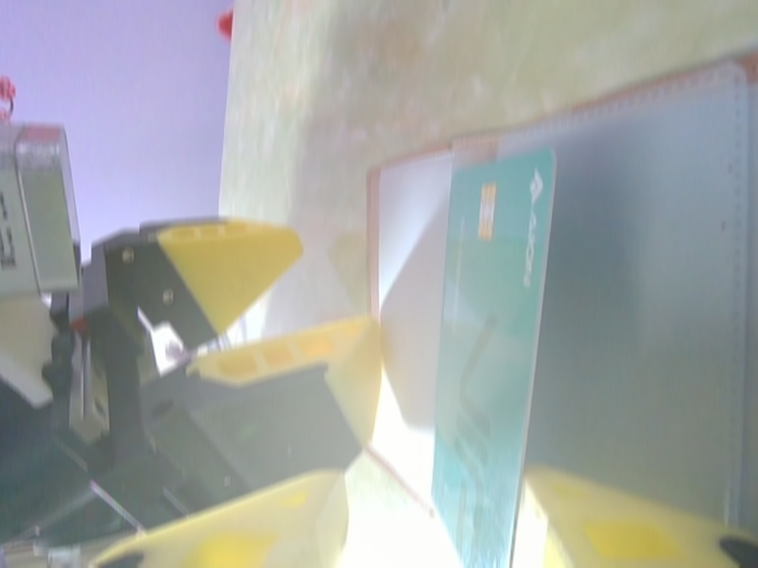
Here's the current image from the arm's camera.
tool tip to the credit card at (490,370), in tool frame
right 12 millimeters, then up 15 millimeters, then forward 17 millimeters
